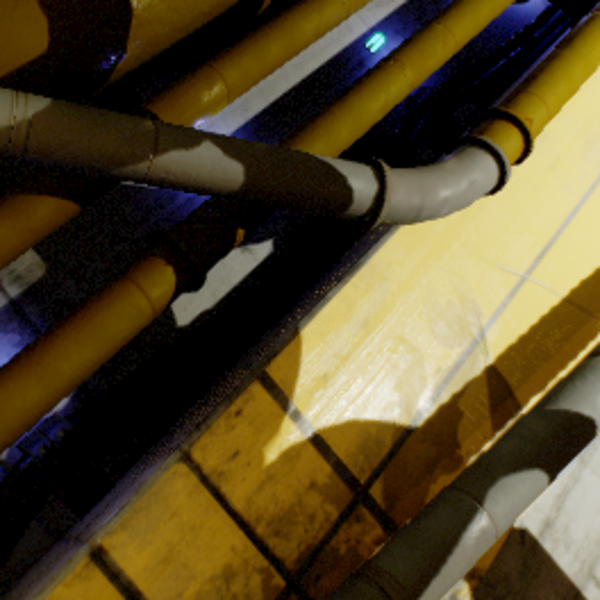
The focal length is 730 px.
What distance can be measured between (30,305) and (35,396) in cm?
60

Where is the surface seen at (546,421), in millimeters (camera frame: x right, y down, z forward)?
(964, 471, 3109)

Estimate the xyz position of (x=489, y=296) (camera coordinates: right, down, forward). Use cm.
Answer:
(93, -4, 380)

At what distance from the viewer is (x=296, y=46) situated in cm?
371

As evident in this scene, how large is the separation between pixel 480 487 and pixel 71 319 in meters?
1.67

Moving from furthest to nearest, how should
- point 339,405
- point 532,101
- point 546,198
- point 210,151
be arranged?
point 546,198 → point 532,101 → point 339,405 → point 210,151

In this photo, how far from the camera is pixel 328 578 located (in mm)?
2985

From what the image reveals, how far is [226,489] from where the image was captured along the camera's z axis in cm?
286

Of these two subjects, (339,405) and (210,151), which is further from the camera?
(339,405)

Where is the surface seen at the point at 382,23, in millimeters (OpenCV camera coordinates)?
(506, -1773, 4599)

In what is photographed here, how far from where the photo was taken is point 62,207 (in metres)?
2.86

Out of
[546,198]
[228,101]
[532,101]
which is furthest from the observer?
[546,198]

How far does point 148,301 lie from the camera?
9.60 feet

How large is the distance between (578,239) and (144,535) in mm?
2888

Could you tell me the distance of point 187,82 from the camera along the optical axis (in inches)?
129

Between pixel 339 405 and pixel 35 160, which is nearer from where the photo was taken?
pixel 35 160

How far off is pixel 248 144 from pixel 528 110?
1608 mm

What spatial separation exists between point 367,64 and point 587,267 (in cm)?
172

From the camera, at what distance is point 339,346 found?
3.28 metres

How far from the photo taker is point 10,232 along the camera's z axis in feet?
8.87

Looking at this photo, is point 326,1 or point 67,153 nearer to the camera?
point 67,153

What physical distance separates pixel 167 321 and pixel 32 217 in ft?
2.83

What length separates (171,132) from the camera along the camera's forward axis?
266cm
